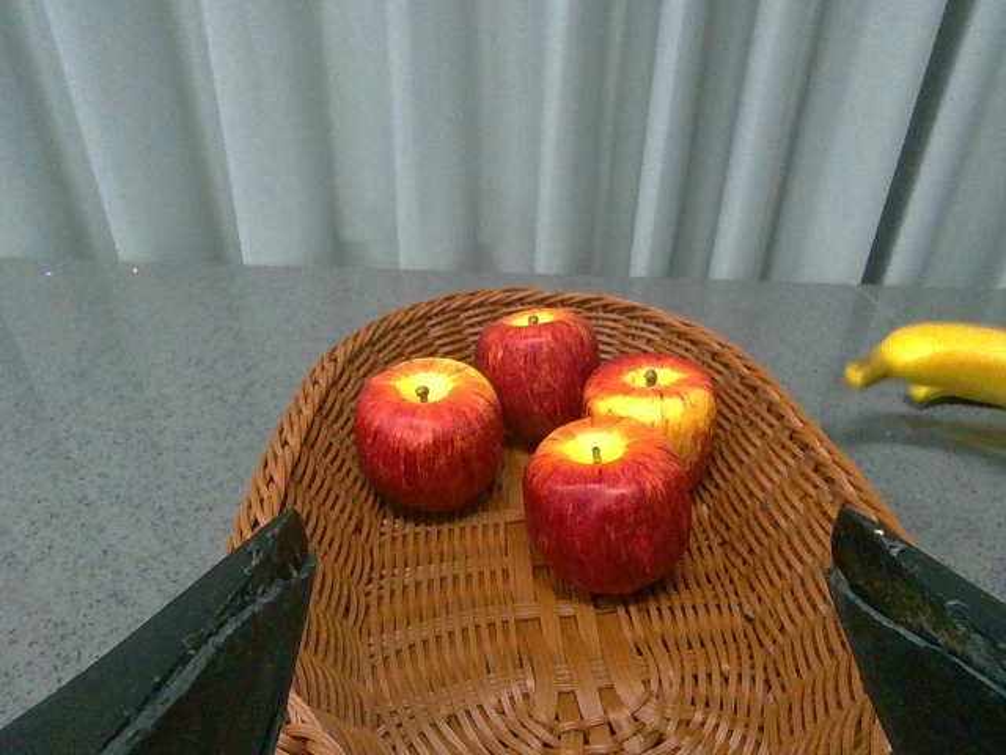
1. Compared with the apples located at x=605, y=504, is the apple basket located at x=316, y=409 further right or left in the photo?
left
2. Is the apples located at x=605, y=504 narrow enough for fingers limited to a 3 cm opening? (Y/N)
N
